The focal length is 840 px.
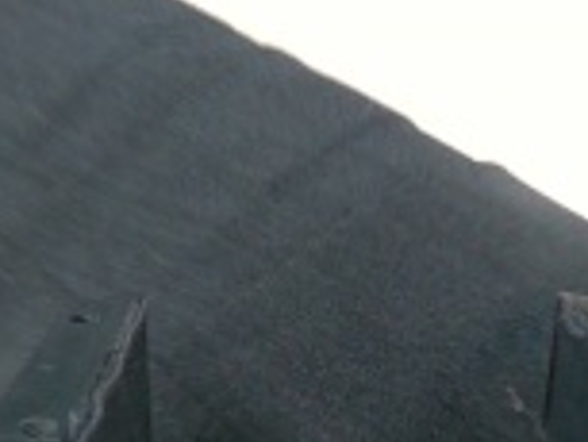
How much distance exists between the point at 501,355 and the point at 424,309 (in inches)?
0.62

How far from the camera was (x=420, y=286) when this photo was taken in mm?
142

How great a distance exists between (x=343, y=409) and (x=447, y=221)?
45mm

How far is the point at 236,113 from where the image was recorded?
18.1cm

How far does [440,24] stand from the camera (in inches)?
9.92

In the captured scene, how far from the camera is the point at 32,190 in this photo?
0.581 feet

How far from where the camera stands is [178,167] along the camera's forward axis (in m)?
0.173

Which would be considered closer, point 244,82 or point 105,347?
point 105,347

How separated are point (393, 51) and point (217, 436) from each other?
0.493ft

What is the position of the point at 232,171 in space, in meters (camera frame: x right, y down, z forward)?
(-0.013, -0.010, 0.171)

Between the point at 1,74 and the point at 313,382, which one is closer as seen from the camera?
the point at 313,382

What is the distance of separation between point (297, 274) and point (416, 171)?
0.034 m

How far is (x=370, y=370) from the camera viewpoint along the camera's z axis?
0.428ft

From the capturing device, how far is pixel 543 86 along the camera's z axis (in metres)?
0.233

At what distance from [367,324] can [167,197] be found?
54 millimetres

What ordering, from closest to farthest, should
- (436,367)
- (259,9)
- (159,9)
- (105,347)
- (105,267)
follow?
(105,347) → (436,367) → (105,267) → (159,9) → (259,9)

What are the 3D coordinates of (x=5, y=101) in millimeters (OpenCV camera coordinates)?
(-66, -27, 192)

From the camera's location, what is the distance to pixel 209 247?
0.526ft

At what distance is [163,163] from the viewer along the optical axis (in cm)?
17.5

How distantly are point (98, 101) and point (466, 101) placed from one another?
101 mm

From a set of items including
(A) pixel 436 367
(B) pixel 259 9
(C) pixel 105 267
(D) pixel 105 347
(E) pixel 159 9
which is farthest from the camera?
(B) pixel 259 9

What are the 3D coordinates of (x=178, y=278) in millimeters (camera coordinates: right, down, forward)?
(-22, 11, 157)
